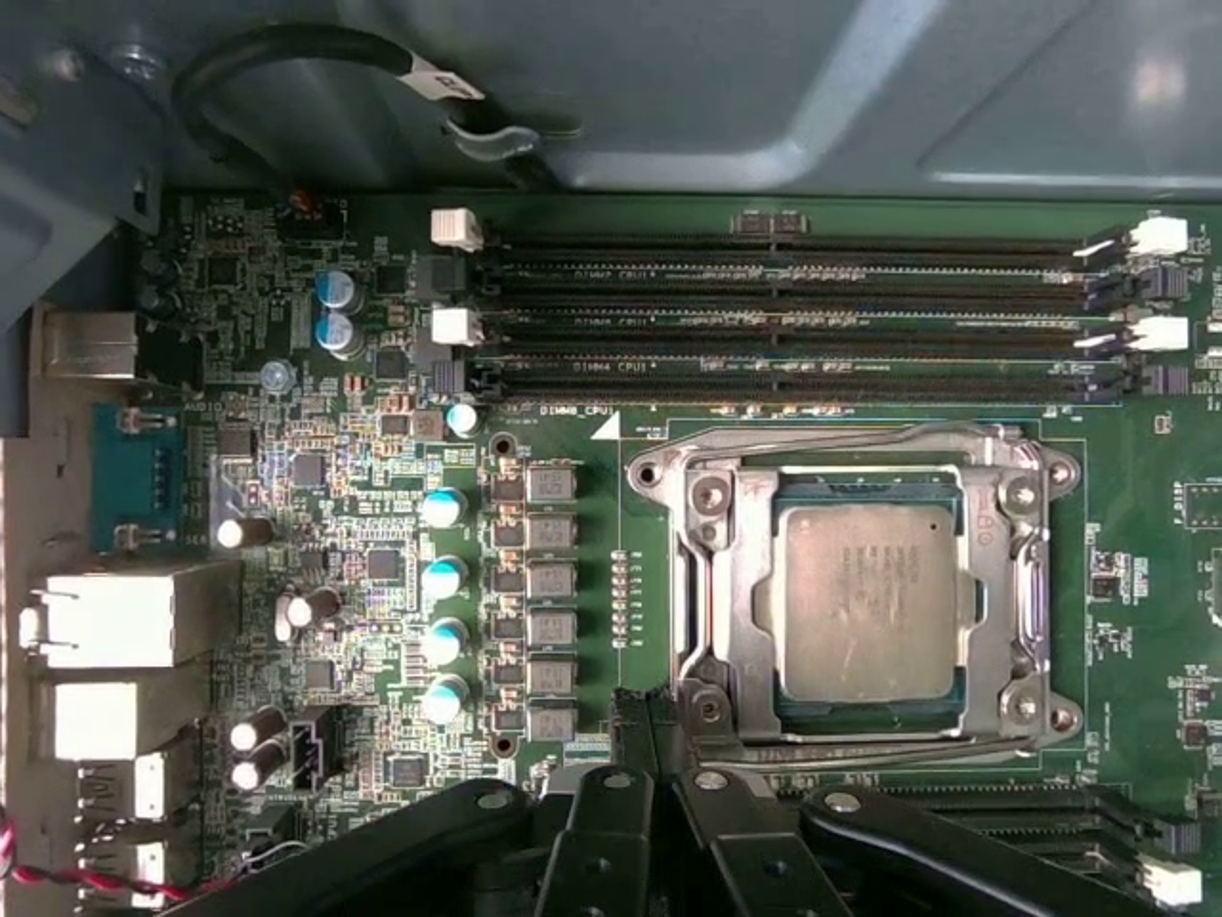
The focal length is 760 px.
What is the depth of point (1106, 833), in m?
0.168
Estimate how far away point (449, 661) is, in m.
0.163
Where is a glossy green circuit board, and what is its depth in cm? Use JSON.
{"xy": [1138, 644], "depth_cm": 17.5}
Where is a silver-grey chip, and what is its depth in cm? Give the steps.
Pixel: (548, 577)
Opposite edges: (527, 580), (575, 580)
Apparent size = 575 - 527 = 48 px
Physical size ~ 1.0 cm
Depth = focal length * physical size / apparent size = 760 * 1.0 / 48 = 15.8 cm
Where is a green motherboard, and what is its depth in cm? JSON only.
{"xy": [333, 447], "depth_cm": 17.0}
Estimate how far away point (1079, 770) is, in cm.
17.4
